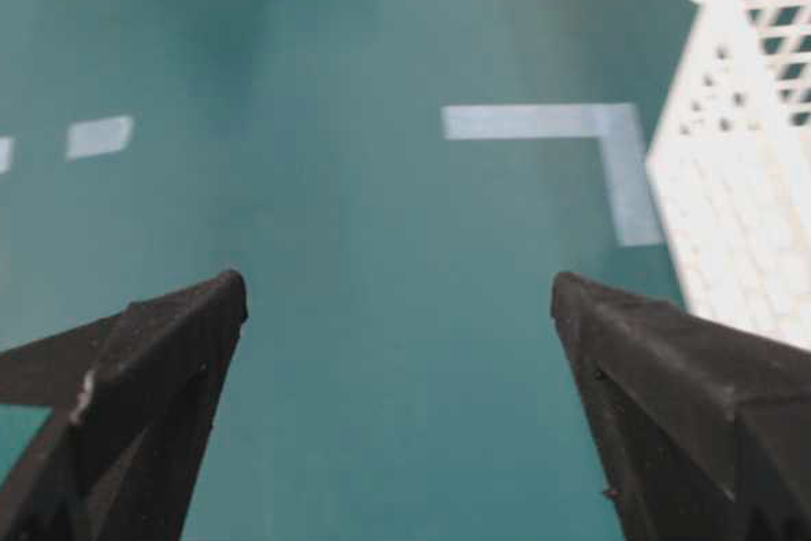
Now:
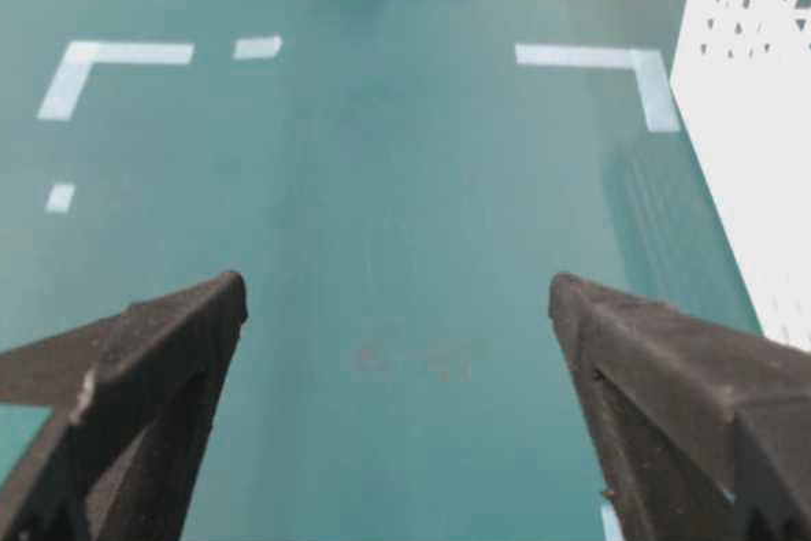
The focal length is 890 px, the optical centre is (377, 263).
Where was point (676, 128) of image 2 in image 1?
[655, 237]
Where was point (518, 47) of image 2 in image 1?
[448, 112]
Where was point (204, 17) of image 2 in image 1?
[24, 85]
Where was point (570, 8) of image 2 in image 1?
[515, 34]
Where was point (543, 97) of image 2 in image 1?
[482, 197]
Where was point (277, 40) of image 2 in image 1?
[125, 121]
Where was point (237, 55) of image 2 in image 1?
[72, 152]
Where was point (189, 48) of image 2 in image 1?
[6, 146]
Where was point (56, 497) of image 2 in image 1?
on the gripper
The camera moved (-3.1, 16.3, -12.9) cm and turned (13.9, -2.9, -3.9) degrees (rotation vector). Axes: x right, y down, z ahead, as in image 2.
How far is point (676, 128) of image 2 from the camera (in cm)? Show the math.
Same point in image 1: (655, 237)
Lens distortion: small
Without the rotation = (655, 237) rotated by (-13.9, 2.9, 3.9) degrees = (707, 479)
Disparity in y = 479 - 128 = 351 px
Pixels from centre = 479 - 263 = 216 px
Depth = (focal length * move down - pixels from centre * move ahead) / disparity = (890 * 16.3 - 216 * (-12.9)) / 351 = (14507 - (-2786.4)) / 351 = 17293.4 / 351 = 49.3 cm
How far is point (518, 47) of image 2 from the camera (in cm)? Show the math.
Same point in image 1: (448, 112)
Lens distortion: small
Without the rotation = (448, 112) rotated by (-13.9, 2.9, 3.9) degrees = (495, 336)
Disparity in y = 336 - 47 = 289 px
Pixels from centre = 336 - 263 = 73 px
Depth = (focal length * move down - pixels from centre * move ahead) / disparity = (890 * 16.3 - 73 * (-12.9)) / 289 = (14507 - (-941.7)) / 289 = 15448.7 / 289 = 53.5 cm
